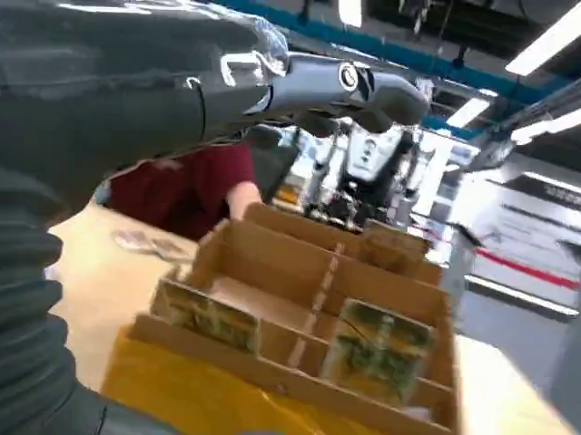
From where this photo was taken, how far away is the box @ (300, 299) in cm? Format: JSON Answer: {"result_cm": 32.3}
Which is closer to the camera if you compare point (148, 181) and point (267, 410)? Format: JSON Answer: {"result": "point (267, 410)"}
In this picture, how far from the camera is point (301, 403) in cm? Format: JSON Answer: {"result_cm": 20.2}
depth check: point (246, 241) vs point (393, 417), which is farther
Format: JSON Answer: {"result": "point (246, 241)"}
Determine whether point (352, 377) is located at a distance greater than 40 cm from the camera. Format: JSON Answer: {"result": false}
